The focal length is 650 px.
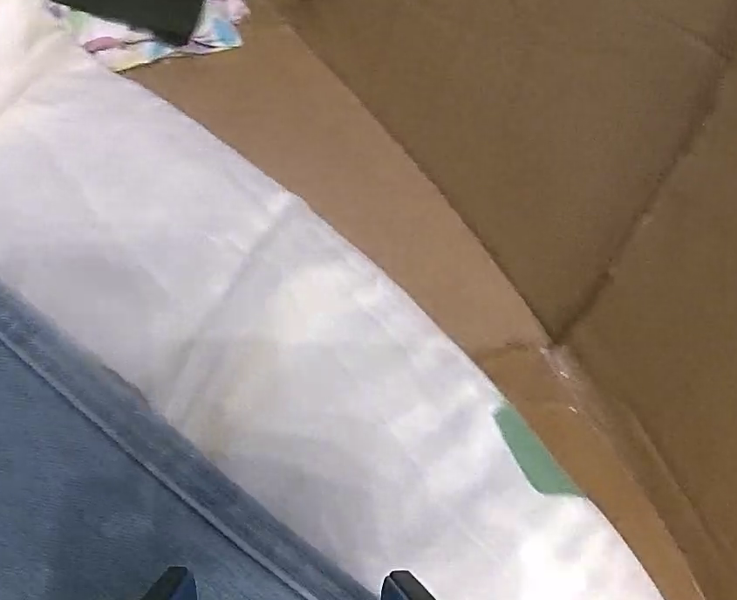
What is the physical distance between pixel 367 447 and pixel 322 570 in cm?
4.7

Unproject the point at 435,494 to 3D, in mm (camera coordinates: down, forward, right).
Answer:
(62, 202, 22)

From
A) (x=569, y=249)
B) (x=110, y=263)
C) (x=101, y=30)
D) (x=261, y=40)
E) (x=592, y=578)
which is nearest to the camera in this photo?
(x=592, y=578)

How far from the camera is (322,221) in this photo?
0.930ft

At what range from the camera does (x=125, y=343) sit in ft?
0.692

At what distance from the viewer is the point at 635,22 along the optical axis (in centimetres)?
22.3

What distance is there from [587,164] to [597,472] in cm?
12.8

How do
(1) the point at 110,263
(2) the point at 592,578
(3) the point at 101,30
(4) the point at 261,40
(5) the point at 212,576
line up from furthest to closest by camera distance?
1. (4) the point at 261,40
2. (3) the point at 101,30
3. (1) the point at 110,263
4. (2) the point at 592,578
5. (5) the point at 212,576

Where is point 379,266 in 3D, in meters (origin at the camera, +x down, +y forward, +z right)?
(-0.015, 0.295, 0.005)

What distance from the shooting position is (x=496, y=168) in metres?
0.311

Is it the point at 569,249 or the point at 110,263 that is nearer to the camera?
the point at 110,263

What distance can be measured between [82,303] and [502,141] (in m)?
0.203

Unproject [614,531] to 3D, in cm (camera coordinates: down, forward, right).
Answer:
(8.0, 21.3, 9.1)

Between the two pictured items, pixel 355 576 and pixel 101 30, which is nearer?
pixel 355 576

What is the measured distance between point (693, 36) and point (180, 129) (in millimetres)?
231

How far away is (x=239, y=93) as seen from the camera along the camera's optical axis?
0.380 meters

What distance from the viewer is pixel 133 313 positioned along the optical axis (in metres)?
0.221

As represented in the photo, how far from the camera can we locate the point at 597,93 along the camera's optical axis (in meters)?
0.249

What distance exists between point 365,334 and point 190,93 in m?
0.216

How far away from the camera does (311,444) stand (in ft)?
0.664

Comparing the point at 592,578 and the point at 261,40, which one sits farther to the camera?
the point at 261,40

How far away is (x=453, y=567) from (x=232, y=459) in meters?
0.076

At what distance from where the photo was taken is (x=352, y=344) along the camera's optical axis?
23.6cm
